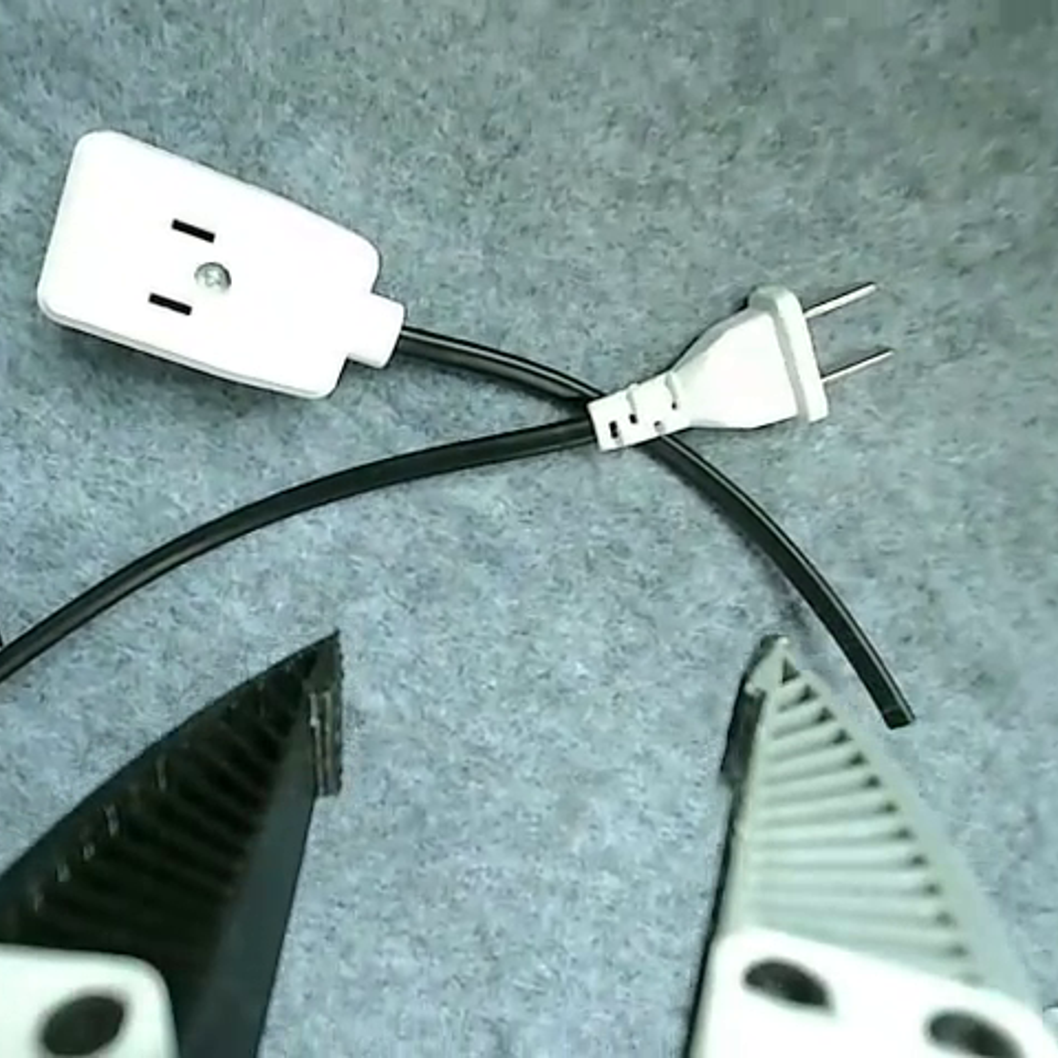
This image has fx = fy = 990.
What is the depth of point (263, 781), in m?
0.104
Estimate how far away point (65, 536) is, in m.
0.190
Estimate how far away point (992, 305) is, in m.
0.177
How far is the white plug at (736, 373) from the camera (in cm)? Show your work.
True size ≈ 1.9 cm
Opposite edges: (728, 317), (744, 429)
Apparent size = √((744 − 728)² + (429 − 317)²) = 113 px
Depth = focal length × true size ÷ apparent size = 990 × 1.9 ÷ 113 = 16.6 cm
